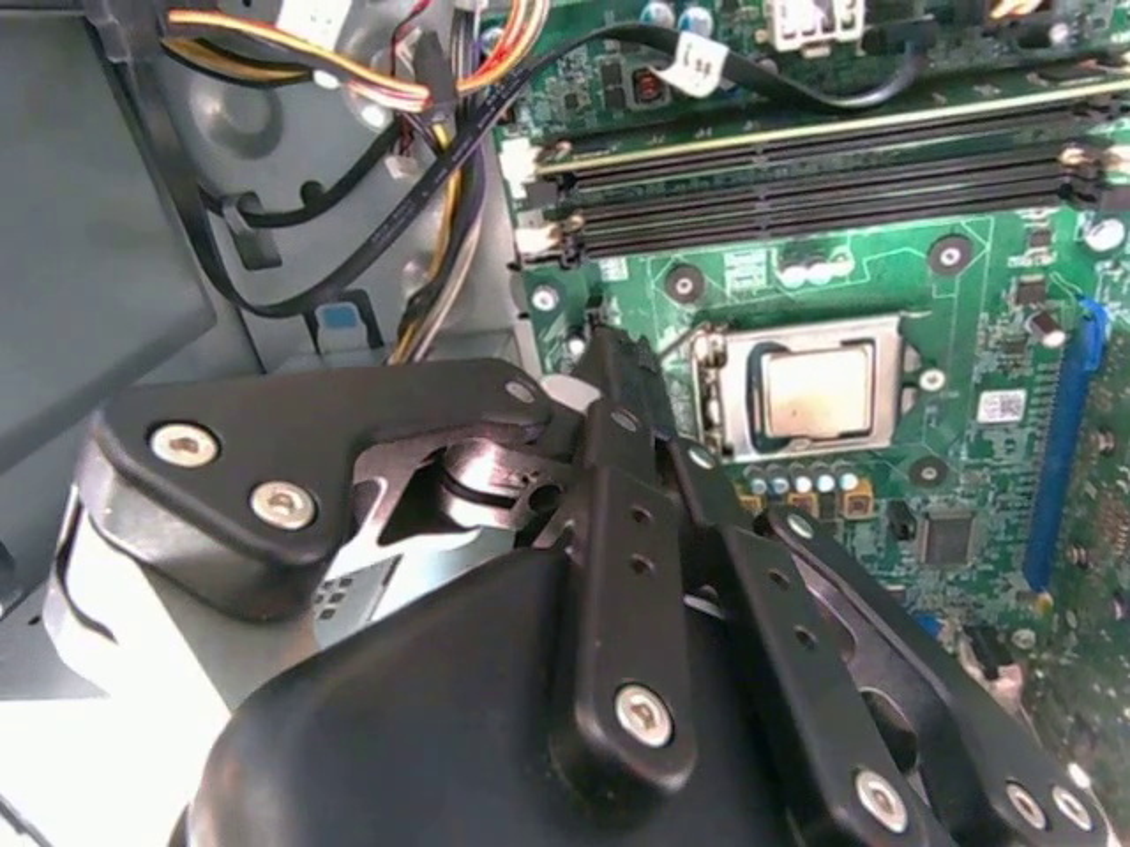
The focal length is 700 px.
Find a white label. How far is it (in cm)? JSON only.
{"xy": [998, 406], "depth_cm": 21.9}
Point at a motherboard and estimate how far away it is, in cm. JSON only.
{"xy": [876, 295], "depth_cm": 20.8}
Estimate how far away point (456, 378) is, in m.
0.11
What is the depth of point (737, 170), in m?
0.19
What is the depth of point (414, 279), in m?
0.24
